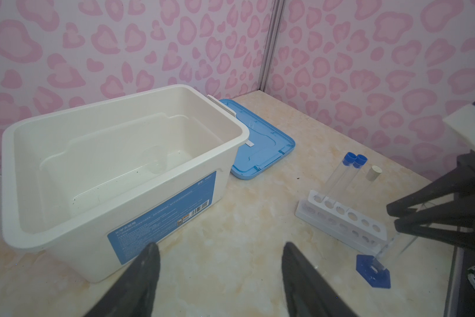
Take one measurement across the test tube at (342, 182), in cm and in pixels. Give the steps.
Real size ≈ 12.2 cm
Edges: (325, 205), (363, 155)
Apparent size = √((363 − 325)² + (205 − 155)²) = 63 px
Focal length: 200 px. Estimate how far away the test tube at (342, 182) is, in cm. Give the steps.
Depth = focal length × real size / apparent size = 200 × 12.2 / 63 = 38.7 cm
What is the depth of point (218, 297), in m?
0.306
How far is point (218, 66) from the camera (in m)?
0.735
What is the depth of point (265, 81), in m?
0.929
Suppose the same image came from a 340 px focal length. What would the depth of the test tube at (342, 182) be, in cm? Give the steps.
Depth = focal length × real size / apparent size = 340 × 12.2 / 63 = 65.8 cm
